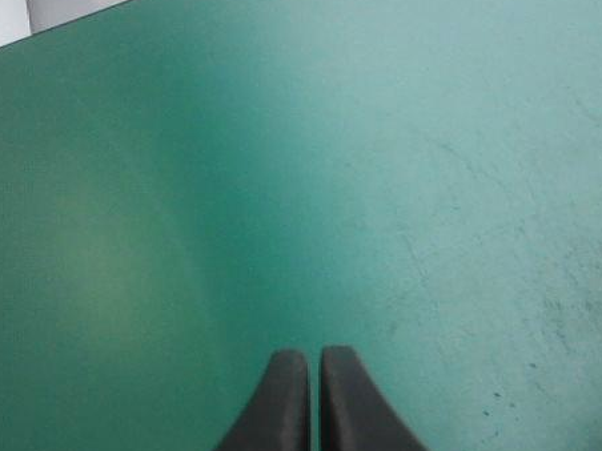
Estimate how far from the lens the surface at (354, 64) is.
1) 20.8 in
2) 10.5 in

1

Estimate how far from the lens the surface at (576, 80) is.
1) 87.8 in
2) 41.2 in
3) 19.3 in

3

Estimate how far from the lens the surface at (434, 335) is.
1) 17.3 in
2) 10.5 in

1

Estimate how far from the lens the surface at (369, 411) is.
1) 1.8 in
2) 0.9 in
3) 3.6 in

3

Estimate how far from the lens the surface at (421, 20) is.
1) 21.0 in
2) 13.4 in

1

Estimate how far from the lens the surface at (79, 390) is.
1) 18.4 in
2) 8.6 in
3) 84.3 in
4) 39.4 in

1

